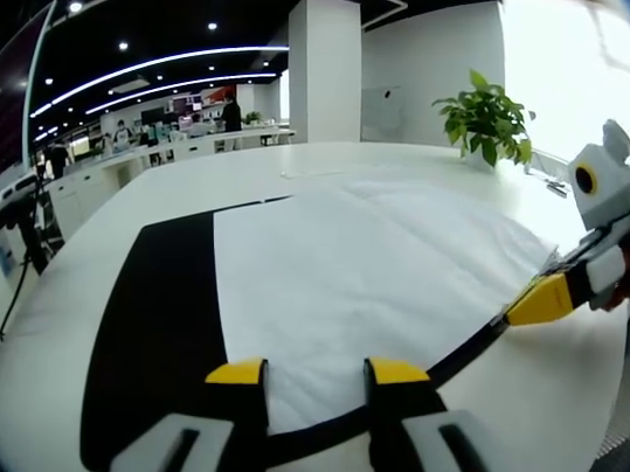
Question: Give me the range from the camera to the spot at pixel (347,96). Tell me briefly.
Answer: About 2.63 m.

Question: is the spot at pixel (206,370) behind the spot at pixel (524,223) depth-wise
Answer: No.

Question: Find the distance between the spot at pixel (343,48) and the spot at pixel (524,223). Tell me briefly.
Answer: Somewhere around 3.00 m.

